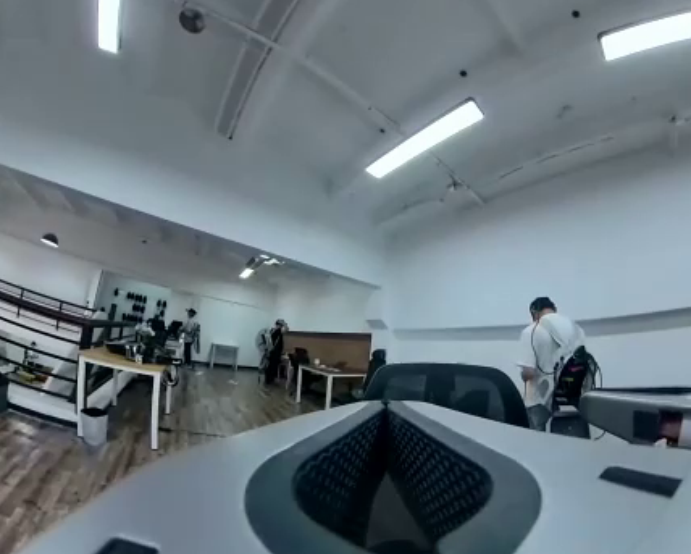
[INFO] the spot at pixel (231,354) depth beyond the spot at pixel (433,113): 4.13 m
[INFO] the spot at pixel (312,254) camera depth: 3.28 m
[INFO] the spot at pixel (167,317) depth (from camera): 5.50 m
[INFO] camera range to the spot at pixel (569,401): 1.00 m
[INFO] the spot at pixel (459,125) observed depth: 1.58 m
